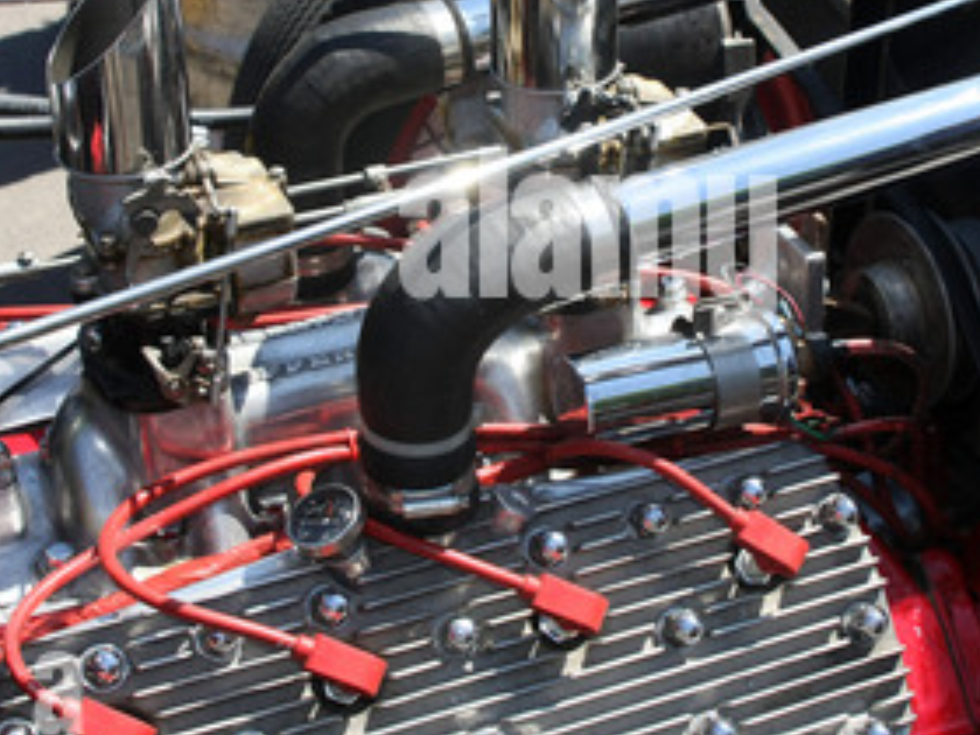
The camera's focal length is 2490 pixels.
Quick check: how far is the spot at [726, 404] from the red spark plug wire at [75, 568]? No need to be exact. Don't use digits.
Forty-one centimetres.

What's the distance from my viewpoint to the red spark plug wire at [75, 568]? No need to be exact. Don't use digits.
One hundred forty-five centimetres.

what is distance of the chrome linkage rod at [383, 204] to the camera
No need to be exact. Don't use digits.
One hundred forty-four centimetres.

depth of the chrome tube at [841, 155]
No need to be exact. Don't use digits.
One hundred forty-six centimetres.

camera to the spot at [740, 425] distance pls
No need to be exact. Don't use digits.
One hundred fifty-eight centimetres.

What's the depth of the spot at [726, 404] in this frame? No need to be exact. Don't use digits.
One hundred fifty-six centimetres.

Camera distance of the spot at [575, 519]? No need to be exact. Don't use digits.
One hundred fifty-two centimetres.

